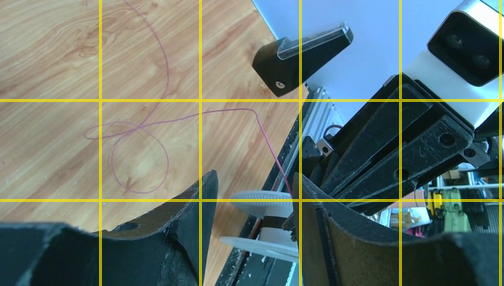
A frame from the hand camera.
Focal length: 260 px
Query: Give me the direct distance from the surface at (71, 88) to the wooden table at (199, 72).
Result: approximately 8.0 inches
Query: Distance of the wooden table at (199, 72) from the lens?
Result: approximately 18.1 inches
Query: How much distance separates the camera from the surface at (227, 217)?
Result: approximately 17.4 inches
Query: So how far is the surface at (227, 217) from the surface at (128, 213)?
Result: approximately 6.5 inches
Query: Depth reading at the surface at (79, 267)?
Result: approximately 1.4 inches
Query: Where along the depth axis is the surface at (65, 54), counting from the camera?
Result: approximately 12.3 inches
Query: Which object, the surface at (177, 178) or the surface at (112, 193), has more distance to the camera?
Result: the surface at (177, 178)
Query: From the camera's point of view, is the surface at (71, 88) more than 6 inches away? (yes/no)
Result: yes
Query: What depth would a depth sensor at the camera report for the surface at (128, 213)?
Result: approximately 13.0 inches
